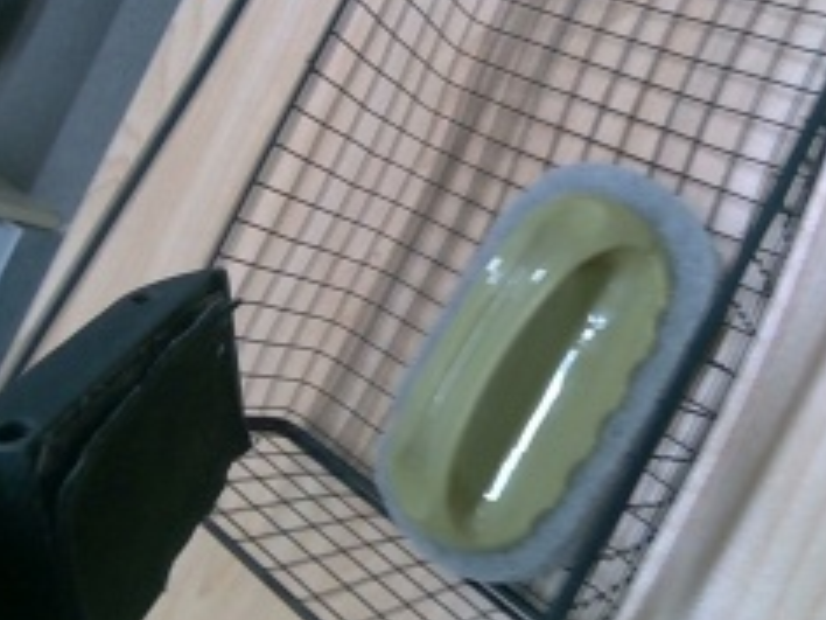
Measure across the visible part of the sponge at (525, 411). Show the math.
True size ≈ 13.4 cm
Edge pixels: (438, 563), (657, 184)
Size in pixels = √((657 - 438)² + (563 - 184)²) = 438 px
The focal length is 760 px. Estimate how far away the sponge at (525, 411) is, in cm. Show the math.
Distance = focal length × true size / size in pixels = 760 × 13.4 / 438 = 23.3 cm
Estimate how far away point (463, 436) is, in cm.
22.3
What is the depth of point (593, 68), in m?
0.28
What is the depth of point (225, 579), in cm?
30.4
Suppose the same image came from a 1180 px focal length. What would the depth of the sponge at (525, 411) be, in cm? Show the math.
Distance = focal length × true size / size in pixels = 1180 × 13.4 / 438 = 36.1 cm
